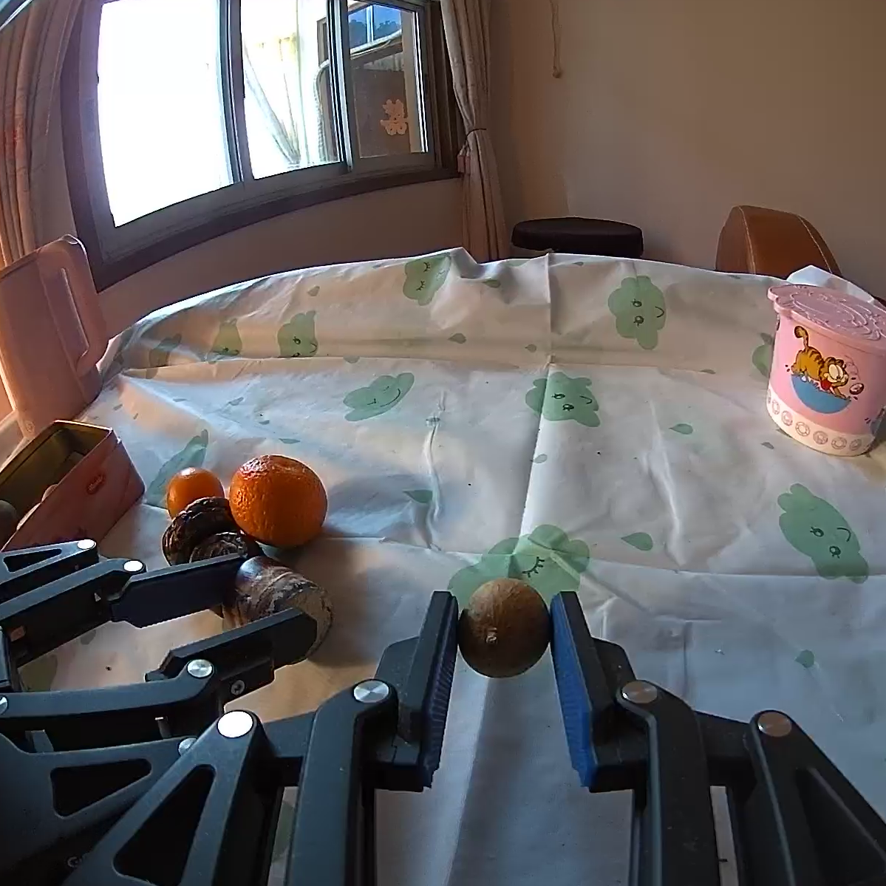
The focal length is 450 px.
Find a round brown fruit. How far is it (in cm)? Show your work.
Position in the image: (504, 629)
Endpoints: (503, 578), (503, 677)
Span in pixels = 677 - 578 = 99 px
Actual span: about 2.6 cm
Depth = focal length * actual span / span in pixels = 450 * 2.6 / 99 = 11.8 cm
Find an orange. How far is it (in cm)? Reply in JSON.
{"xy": [274, 496], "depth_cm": 17.3}
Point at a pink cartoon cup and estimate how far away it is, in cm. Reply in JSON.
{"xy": [841, 349], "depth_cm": 18.8}
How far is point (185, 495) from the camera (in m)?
0.190
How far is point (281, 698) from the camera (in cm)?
13.8
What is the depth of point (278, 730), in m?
0.069
